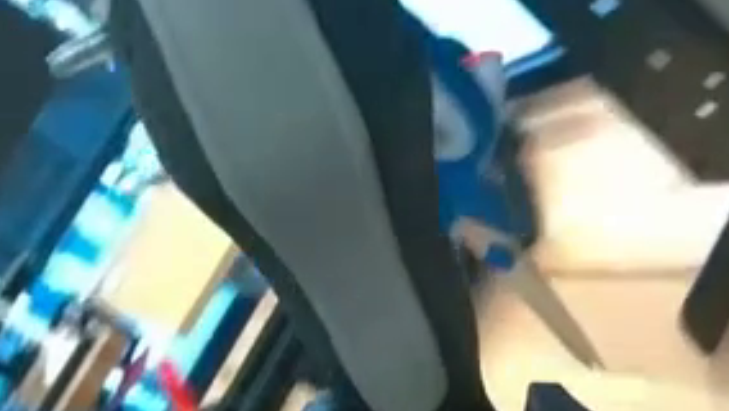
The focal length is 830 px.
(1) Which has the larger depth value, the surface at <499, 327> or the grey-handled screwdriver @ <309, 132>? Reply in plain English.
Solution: The surface at <499, 327> is deeper.
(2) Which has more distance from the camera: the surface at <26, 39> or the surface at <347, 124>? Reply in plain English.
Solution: The surface at <26, 39> lies farther out.
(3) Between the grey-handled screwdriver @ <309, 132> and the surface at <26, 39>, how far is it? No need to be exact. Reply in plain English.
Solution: roughly 402 centimetres
